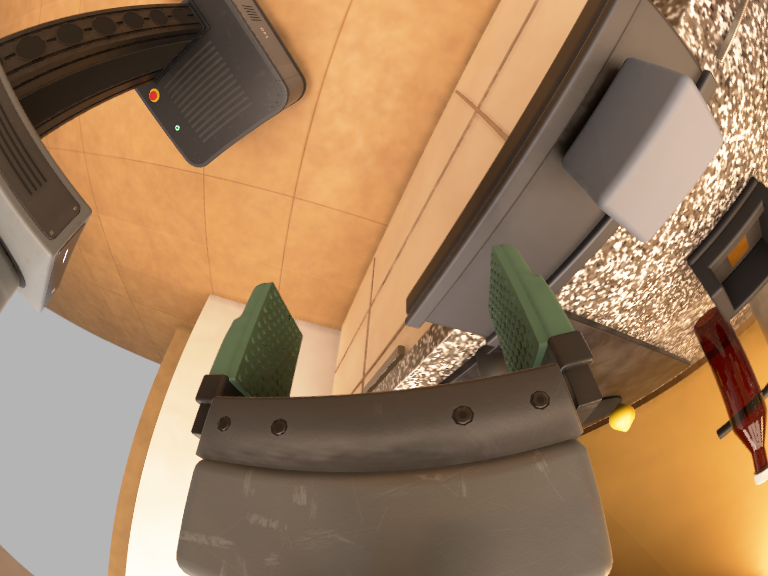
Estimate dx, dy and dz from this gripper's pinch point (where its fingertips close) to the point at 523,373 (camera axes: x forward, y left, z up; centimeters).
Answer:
(-7.0, -3.2, -1.6)

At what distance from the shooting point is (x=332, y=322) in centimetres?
183.8

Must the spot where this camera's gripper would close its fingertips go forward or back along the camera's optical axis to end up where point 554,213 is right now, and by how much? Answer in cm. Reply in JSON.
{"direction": "forward", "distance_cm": 3.4}

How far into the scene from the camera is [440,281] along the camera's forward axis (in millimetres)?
206

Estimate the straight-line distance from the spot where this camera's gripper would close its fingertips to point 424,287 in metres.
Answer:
0.101

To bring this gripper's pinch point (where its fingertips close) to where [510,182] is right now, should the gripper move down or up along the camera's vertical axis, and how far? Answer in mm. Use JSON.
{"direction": "up", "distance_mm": 62}

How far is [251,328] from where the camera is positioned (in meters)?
0.103

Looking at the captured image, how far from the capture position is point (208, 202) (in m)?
1.196

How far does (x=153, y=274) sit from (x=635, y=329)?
7.610 feet

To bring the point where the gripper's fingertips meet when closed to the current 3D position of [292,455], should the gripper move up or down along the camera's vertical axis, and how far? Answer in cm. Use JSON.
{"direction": "down", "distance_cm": 3.4}

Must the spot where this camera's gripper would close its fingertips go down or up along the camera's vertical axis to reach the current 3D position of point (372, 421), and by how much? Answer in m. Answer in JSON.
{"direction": "down", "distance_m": 0.026}

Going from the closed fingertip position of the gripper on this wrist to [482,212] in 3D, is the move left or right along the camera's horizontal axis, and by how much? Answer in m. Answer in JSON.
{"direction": "right", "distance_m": 0.058}

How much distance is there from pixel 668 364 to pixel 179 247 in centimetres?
205.7

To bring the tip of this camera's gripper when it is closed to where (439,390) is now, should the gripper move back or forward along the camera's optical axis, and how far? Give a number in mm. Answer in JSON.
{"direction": "back", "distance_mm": 68}

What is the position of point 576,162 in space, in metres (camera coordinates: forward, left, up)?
(0.116, -0.096, 0.063)

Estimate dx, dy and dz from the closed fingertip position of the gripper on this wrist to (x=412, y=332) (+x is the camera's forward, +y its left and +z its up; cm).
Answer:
(51.0, -6.2, -9.4)

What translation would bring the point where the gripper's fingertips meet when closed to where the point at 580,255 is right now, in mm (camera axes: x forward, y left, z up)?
(48, -141, 27)

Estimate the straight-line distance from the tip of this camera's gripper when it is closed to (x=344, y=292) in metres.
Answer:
1.508

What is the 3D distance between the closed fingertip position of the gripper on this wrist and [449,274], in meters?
0.083

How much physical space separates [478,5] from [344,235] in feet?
3.619
